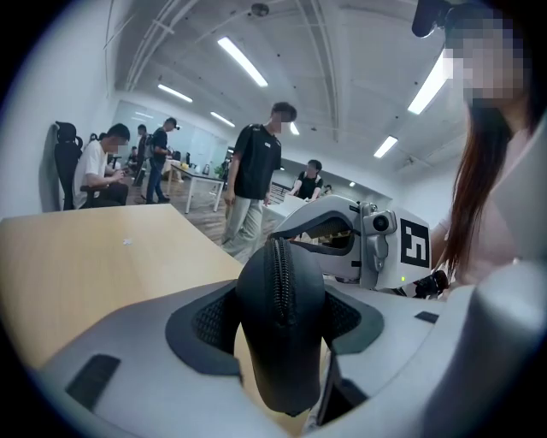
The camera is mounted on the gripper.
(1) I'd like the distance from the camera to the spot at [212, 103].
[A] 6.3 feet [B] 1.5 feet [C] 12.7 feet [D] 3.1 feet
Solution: C
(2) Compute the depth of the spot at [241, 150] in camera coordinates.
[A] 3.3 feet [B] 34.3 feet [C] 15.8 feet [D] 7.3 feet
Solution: A
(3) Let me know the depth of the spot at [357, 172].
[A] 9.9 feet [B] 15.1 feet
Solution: B
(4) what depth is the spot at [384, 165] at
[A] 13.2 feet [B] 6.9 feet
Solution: A
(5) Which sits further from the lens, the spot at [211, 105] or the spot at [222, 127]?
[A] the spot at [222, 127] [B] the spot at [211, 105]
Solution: A
